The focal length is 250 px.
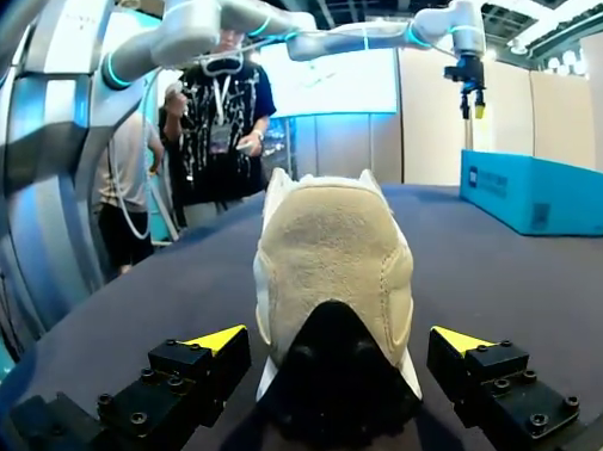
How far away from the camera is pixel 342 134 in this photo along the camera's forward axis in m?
2.002

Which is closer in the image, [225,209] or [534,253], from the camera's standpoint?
[534,253]

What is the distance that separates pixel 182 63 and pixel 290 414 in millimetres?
613

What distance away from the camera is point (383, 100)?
1629mm

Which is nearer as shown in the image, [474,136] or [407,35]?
[407,35]

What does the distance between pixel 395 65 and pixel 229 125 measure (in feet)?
4.704

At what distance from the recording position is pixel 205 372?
75 mm

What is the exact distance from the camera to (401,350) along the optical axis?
93mm

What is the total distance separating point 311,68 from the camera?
165.1 centimetres

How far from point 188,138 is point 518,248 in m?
1.075

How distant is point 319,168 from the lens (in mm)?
2300

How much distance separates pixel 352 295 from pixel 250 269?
0.245 metres

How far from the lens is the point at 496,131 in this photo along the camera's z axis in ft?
5.437

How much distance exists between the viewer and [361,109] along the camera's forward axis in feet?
5.523

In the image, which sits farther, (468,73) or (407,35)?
(407,35)

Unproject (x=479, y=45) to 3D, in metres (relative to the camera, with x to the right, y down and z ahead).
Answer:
(0.444, -0.501, 0.415)

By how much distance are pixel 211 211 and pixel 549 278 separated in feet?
3.567

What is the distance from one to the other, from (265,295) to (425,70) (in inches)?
86.92

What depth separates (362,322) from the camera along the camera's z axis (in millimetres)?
76

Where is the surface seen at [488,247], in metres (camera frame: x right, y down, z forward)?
(0.266, 0.029, 0.286)

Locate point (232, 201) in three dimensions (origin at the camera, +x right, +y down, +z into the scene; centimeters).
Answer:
(-29.5, -10.4, 103.5)

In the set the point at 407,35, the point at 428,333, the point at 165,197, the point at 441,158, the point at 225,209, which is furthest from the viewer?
the point at 165,197

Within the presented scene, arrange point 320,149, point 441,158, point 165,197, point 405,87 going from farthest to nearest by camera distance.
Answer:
point 165,197 > point 320,149 > point 441,158 > point 405,87
